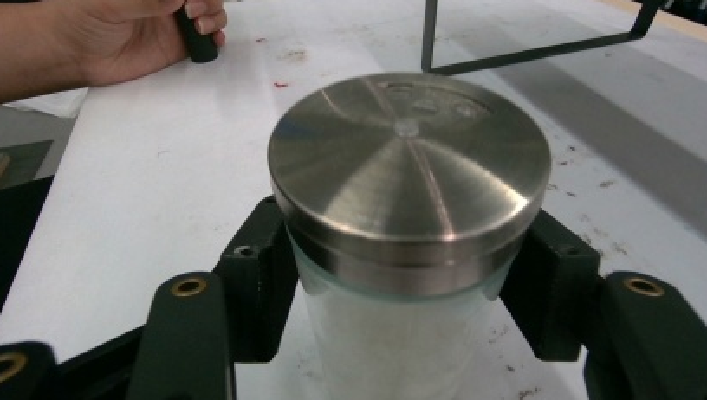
Of the surface at (702, 182) and the surface at (120, 23), is the latter farther from the camera? (Y/N) -> Y
Compared with the surface at (596, 359), is the surface at (233, 144) closer to the camera? (Y/N) -> N
Is the distance from the camera to the surface at (499, 30) smaller than the distance from the camera to the surface at (158, 272)? (Y/N) -> N
How far from the camera would you say the surface at (265, 141) is, in m? Round it. -> 0.24 m
How far is the surface at (265, 141) away from the surface at (596, 359), in m? Round it. -> 0.21 m
